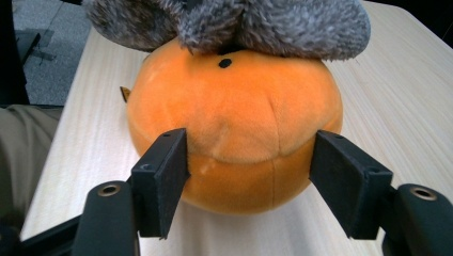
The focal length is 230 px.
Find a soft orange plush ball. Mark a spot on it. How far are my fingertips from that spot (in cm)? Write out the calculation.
Where the fingertips would meet: at (244, 141), depth ~ 11.2 cm
Soft orange plush ball: at (252, 100), depth ~ 8.7 cm
Forward = object depth - fingertip depth = 8.7 - 11.2 = -2.5 cm
Right of the fingertips ~ 0.1 cm
Down from the fingertips ~ -1.7 cm
Straight-line distance = sqrt(forward**2 + right**2 + down**2) = sqrt((-2.5)**2 + 0.1**2 + (-1.7)**2) = 3.0 cm
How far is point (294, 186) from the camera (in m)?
0.099
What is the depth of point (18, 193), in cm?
22.3
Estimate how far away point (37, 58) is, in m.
1.076
